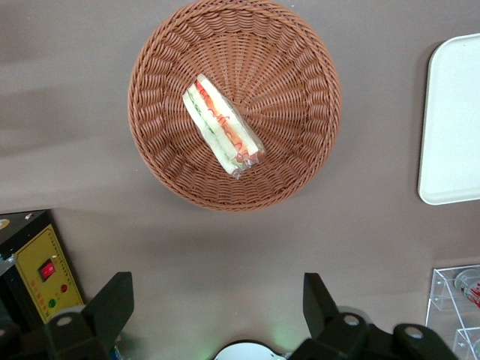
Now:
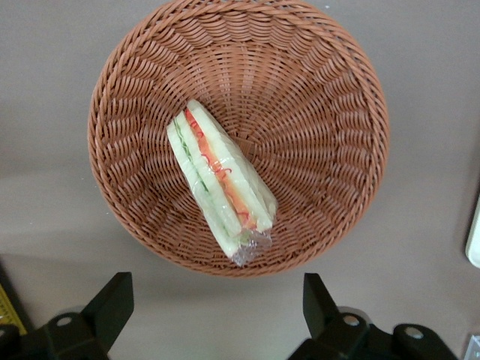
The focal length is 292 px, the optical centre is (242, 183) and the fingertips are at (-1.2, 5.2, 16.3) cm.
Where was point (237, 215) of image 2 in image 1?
[234, 145]
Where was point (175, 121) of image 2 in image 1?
[188, 91]
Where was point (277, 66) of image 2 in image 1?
[259, 48]
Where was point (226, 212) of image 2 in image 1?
[226, 144]
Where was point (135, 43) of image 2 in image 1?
[161, 34]
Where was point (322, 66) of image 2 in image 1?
[290, 46]
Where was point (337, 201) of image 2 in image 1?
[310, 148]
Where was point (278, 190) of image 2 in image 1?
[266, 143]
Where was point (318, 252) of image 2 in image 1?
[298, 187]
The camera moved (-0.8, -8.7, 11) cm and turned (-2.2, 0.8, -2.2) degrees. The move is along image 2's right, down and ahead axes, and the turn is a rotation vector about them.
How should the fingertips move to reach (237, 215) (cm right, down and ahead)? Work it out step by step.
In image 1: (234, 145)
Lens distortion: small
With the camera's turn undone = (234, 145) rotated by (2.2, -0.8, 2.2) degrees = (232, 133)
Shift in y = 133 - 215 = -82 px
Pixels from centre = 133 - 183 = -50 px
Depth = (focal length * move down - pixels from centre * move ahead) / shift = (292 * (-8.7) - (-50) * 11) / (-82) = (-2540.4 - (-550)) / (-82) = -1990.4 / (-82) = 24.3 cm
Right of the camera = (x - centre x) * depth / focal length = (237 - 242) * 24.3 / 292 = -0.4 cm
Down from the camera = (y - centre y) * depth / focal length = (215 - 183) * 24.3 / 292 = 2.7 cm
Offset = (right, down, depth) - fingertips = (-0.4, 2.7, 24.3) - (-1.2, 5.2, 16.3) = (0.8, -2.5, 8.0) cm
Between the fingers? no
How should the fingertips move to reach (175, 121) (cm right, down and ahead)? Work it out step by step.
In image 1: (188, 91)
Lens distortion: small
With the camera's turn undone = (188, 91) rotated by (2.2, -0.8, 2.2) degrees = (187, 76)
Shift in y = 76 - 121 = -45 px
Pixels from centre = 76 - 183 = -107 px
Depth = (focal length * move down - pixels from centre * move ahead) / shift = (292 * (-8.7) - (-107) * 11) / (-45) = (-2540.4 - (-1177)) / (-45) = -1363.4 / (-45) = 30.3 cm
Right of the camera = (x - centre x) * depth / focal length = (175 - 242) * 30.3 / 292 = -7.0 cm
Down from the camera = (y - centre y) * depth / focal length = (121 - 183) * 30.3 / 292 = -6.4 cm
Offset = (right, down, depth) - fingertips = (-7.0, -6.4, 30.3) - (-1.2, 5.2, 16.3) = (-5.8, -11.6, 14.0) cm
Between the fingers? no
